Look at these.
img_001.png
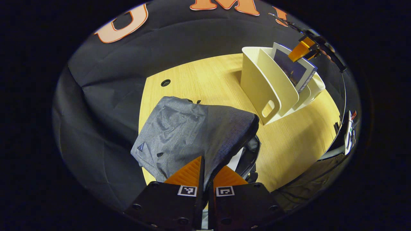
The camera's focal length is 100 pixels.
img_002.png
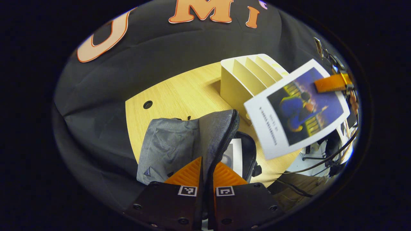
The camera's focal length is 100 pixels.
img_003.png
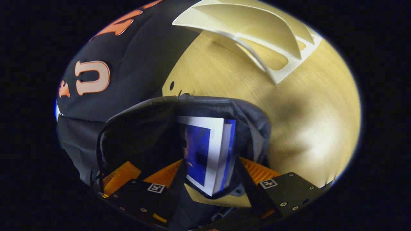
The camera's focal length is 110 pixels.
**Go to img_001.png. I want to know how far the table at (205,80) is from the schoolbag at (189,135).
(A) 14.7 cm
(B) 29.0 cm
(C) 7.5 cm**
B

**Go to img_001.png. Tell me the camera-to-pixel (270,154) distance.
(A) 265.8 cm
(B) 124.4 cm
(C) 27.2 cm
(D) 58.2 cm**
C

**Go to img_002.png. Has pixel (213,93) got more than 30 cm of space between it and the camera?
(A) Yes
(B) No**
A

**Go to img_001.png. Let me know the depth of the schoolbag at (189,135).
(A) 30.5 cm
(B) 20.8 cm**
A

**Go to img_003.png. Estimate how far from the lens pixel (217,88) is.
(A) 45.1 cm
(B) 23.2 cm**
B

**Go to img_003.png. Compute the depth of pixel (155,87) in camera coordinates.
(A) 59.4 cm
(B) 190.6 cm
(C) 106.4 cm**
A

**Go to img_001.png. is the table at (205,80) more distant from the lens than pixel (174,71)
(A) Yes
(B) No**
B

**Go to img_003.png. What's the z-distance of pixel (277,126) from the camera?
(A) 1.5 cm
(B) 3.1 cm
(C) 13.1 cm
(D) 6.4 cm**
C

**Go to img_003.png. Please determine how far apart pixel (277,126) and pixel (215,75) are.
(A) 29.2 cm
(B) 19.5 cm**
B

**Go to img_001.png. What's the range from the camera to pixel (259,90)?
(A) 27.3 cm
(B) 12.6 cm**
A

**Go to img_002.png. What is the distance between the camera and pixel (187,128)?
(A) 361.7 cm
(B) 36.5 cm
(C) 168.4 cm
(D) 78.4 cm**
B

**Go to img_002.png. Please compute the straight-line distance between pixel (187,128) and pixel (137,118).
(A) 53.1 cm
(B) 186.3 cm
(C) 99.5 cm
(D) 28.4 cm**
D

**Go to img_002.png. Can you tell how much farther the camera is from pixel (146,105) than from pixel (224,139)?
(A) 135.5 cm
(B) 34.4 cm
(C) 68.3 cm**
B

